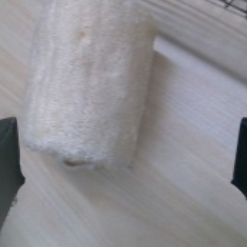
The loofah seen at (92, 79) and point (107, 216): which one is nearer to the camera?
The loofah seen at (92, 79)

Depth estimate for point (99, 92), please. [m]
0.140m

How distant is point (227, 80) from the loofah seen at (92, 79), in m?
0.082m

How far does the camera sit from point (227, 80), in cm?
17.8cm

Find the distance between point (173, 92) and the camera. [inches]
7.3in

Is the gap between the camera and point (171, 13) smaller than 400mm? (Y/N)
Y

